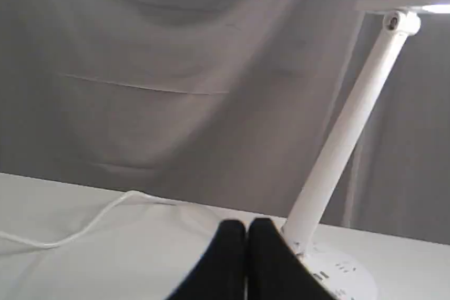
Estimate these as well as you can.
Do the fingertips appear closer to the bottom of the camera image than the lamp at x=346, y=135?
yes
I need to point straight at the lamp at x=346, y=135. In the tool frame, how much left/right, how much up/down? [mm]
right: 108 / down: 90
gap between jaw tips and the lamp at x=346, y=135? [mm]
371
